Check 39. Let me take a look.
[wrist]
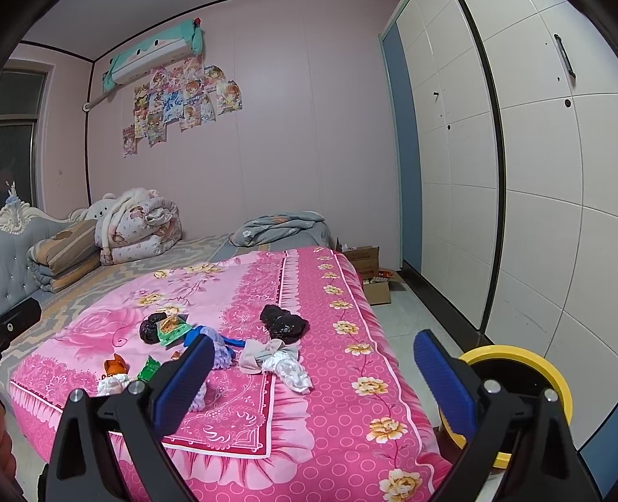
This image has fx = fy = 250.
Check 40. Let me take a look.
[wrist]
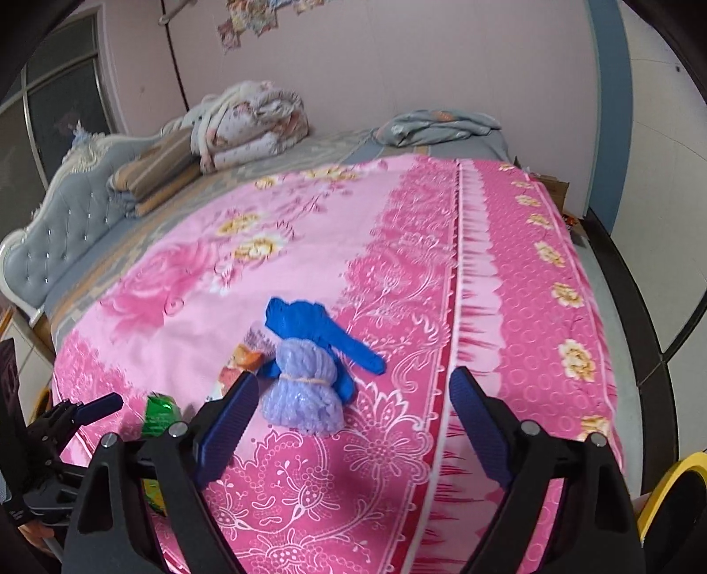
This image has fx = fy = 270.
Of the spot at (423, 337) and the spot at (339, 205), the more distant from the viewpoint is the spot at (339, 205).
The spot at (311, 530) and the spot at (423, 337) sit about 0.19 m from each other.
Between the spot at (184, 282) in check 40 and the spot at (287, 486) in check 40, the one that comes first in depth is the spot at (287, 486) in check 40.
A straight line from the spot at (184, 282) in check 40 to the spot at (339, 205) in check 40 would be 0.31 m long.
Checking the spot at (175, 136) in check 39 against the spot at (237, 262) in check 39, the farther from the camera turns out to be the spot at (175, 136) in check 39.
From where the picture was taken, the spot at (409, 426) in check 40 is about 0.18 m away.
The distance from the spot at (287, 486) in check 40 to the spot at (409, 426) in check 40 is 0.10 m.
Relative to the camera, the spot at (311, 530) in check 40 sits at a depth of 0.13 m.
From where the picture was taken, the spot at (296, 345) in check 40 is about 0.18 m away.
